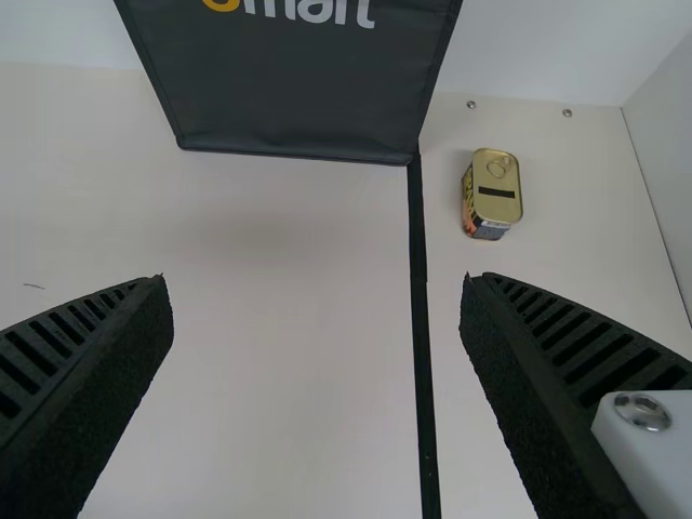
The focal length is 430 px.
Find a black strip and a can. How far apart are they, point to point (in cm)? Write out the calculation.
Black strip: pixel (414, 172), depth ~ 54.0 cm
Can: pixel (491, 188), depth ~ 48.1 cm
Difference in the image plane ~ 8.3 cm
Depth difference = 54.0 - 48.1 = 5.9 cm
Distance = sqrt(difference in the image plane**2 + depth difference**2) = sqrt(8.3**2 + 5.9**2) = 10.2 cm
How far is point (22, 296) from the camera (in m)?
0.436
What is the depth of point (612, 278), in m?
0.495
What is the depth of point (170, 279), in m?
0.454
